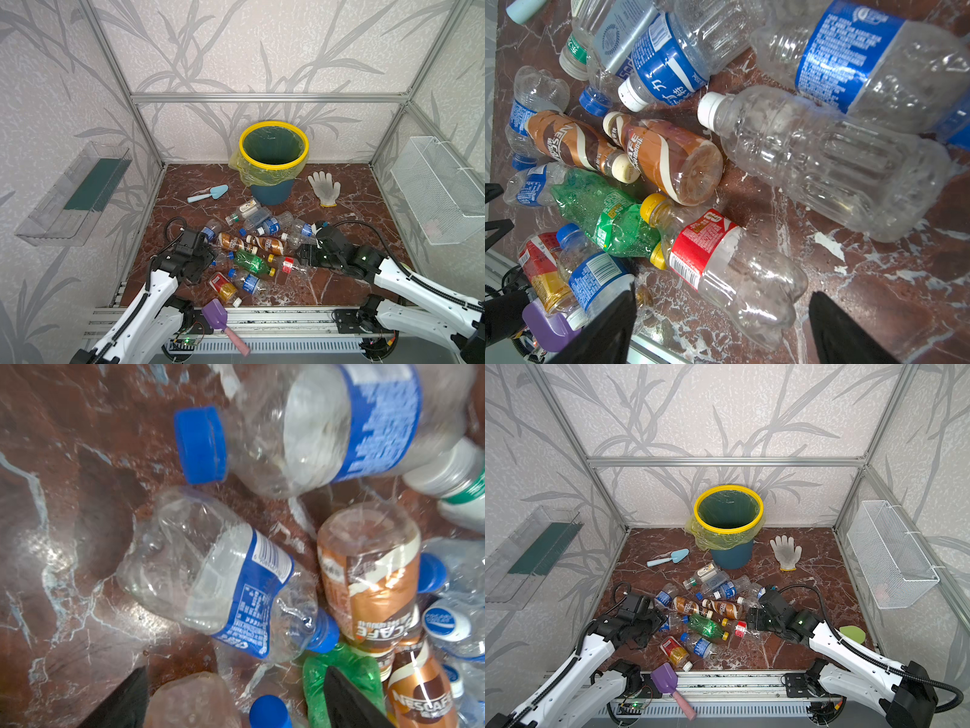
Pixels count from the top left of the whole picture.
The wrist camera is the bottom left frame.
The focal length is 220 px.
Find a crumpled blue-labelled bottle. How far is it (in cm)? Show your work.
Location: (220, 590)
Edges: (201, 632), (251, 527)
Span in the image = √((251 - 201)² + (632 - 527)²) = 116 px
Physical span ≈ 5.5 cm
Distance from the camera = focal length × physical span / span in the image = 220 × 5.5 / 116 = 10.4 cm
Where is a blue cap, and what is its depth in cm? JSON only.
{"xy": [271, 719], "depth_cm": 15.9}
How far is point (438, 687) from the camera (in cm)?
20.7
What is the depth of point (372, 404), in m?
0.10
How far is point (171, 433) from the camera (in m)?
0.12
